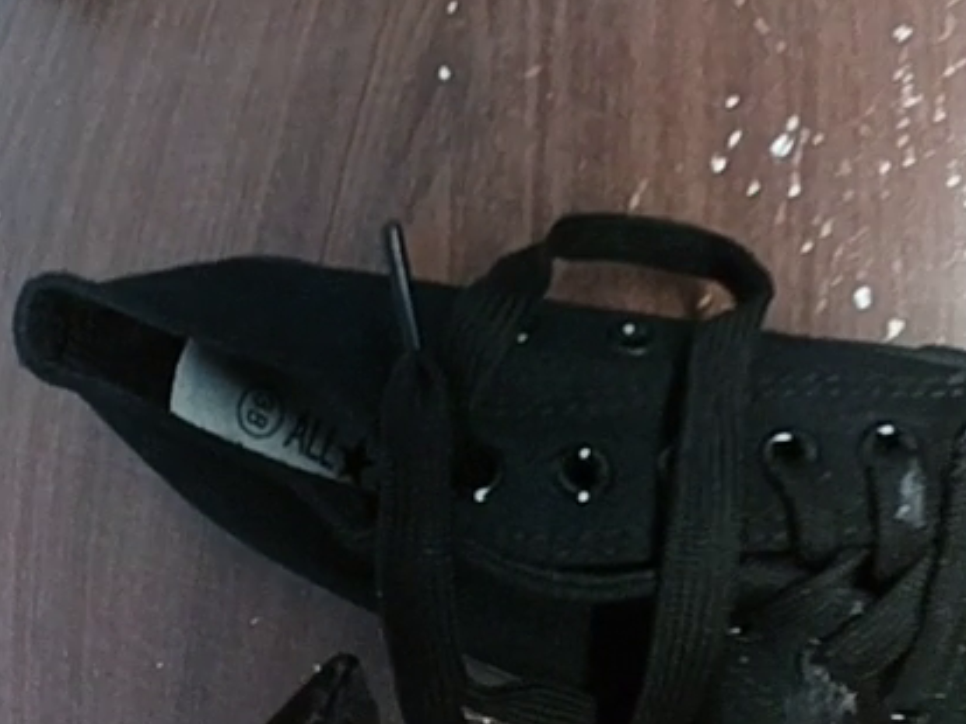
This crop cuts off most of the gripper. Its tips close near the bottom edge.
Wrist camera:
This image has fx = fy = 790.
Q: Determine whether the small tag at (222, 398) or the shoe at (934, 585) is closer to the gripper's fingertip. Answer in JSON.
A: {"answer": "shoe"}
